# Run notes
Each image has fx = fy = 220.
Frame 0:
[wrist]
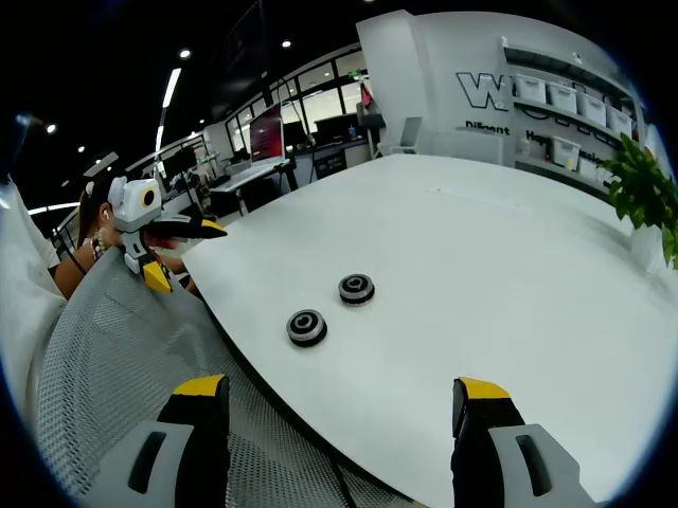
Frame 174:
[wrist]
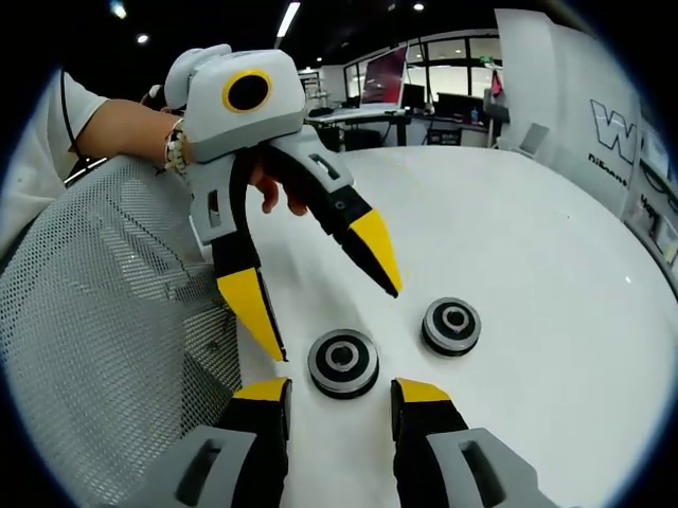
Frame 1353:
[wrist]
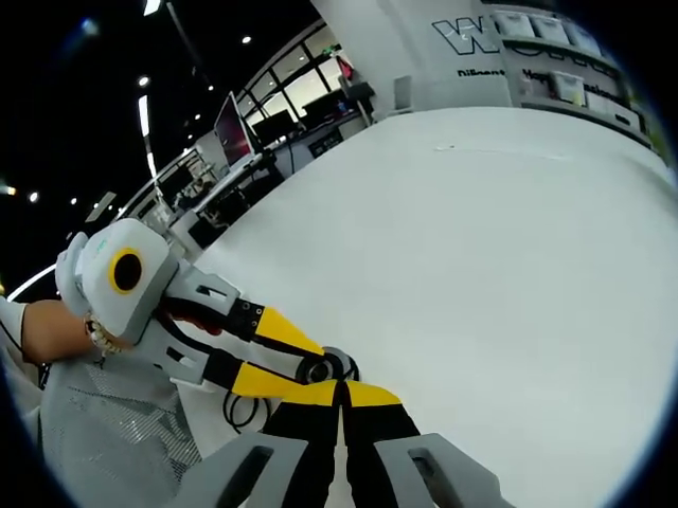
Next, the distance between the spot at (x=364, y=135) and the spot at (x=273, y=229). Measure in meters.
0.553 metres.

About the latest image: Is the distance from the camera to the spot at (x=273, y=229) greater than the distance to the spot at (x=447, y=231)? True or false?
True.

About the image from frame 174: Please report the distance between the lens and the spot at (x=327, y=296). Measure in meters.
0.185 metres.

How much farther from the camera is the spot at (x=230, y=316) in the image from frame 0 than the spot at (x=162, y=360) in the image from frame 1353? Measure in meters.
0.183 metres.

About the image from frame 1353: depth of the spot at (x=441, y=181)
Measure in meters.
0.275 metres.

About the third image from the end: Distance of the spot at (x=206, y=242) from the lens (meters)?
0.551 metres.

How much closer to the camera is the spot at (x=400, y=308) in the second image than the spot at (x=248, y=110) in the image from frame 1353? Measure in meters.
3.510 metres.

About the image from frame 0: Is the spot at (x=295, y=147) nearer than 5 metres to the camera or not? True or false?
True.

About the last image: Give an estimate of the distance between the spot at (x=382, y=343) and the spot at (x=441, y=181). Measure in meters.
0.242 metres.

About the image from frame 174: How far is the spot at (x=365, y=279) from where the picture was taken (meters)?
0.196 metres.

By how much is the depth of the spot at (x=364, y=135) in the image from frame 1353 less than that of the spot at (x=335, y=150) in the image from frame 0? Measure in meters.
1.475 metres.

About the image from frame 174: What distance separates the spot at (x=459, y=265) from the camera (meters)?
0.199 metres.

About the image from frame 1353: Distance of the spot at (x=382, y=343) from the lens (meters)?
0.152 metres.

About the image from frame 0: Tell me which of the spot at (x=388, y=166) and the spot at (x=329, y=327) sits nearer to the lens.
The spot at (x=329, y=327).

